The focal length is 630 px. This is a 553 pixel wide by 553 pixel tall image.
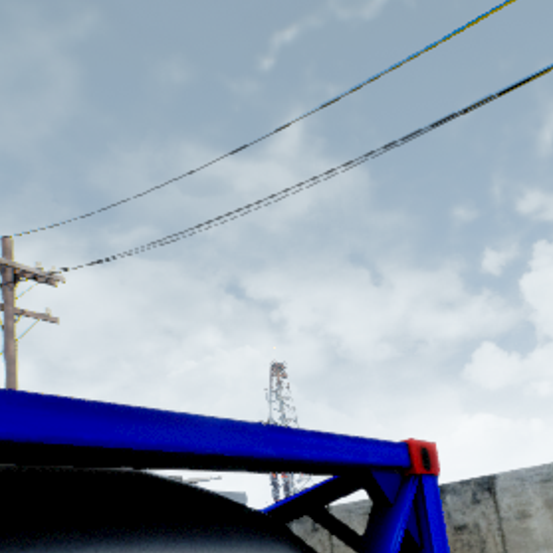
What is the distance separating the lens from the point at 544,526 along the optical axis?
9708mm

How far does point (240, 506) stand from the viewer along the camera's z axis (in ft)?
6.02

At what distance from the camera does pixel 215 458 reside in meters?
1.53

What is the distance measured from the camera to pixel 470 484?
1075 cm

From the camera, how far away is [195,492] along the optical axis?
172 cm

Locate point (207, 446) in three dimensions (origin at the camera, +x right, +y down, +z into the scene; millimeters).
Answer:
(-160, 407, 1460)

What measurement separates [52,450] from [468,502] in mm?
10903

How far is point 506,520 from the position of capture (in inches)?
399

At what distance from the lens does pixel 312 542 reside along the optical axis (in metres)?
12.5

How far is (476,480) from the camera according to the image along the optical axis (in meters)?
10.7

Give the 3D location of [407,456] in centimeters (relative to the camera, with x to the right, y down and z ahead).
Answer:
(48, 67, 220)

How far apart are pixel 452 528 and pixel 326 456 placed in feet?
33.7

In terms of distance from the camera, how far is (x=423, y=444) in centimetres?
230

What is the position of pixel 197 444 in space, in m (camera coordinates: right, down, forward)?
(-0.18, 0.40, 1.44)

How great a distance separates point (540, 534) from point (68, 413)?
10622 mm

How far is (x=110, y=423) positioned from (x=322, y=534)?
486 inches

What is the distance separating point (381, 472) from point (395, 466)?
5 centimetres
